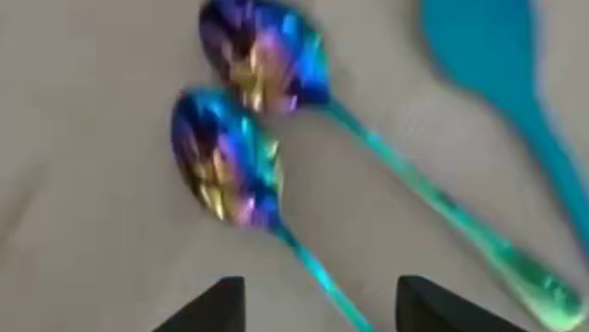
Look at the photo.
Along the camera's viewing axis, the teal spoon at <523, 77> is 197 mm out.
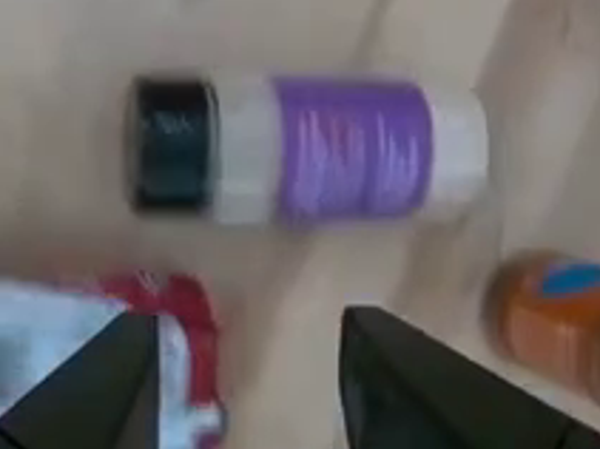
Along the camera's viewing axis, point <487, 359> is 357 mm out.
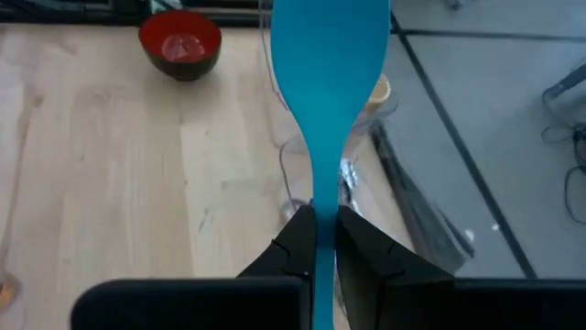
Along the camera's viewing axis, the teal spatula at <329, 55> is 91 mm out.
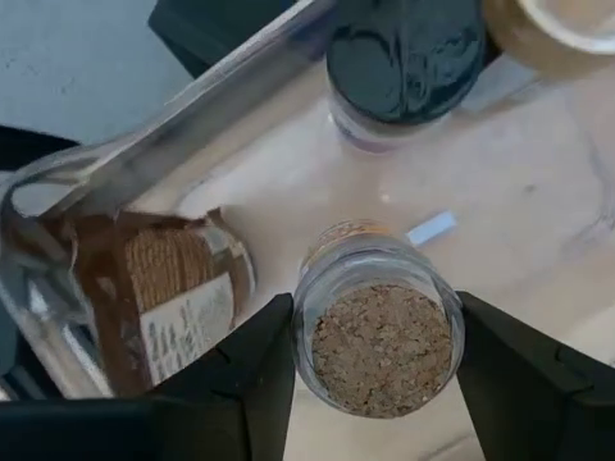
Along the camera's viewing axis, the brown packet at <162, 301> is 145 mm out.
